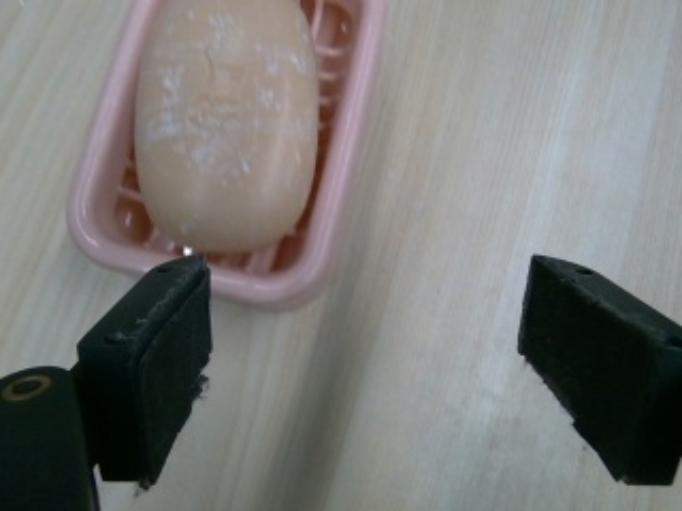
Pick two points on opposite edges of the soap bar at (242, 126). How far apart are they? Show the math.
True size ≈ 5.6 cm
Edges: (135, 126), (316, 126)
Apparent size = 316 - 135 = 181 px
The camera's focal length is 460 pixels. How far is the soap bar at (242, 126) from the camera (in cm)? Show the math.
Depth = focal length × true size / apparent size = 460 × 5.6 / 181 = 14.2 cm
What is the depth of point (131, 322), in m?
0.071
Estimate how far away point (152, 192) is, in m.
0.138
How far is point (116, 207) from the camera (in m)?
0.156
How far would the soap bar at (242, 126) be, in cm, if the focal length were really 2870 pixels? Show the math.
Depth = focal length × true size / apparent size = 2870 × 5.6 / 181 = 88.8 cm
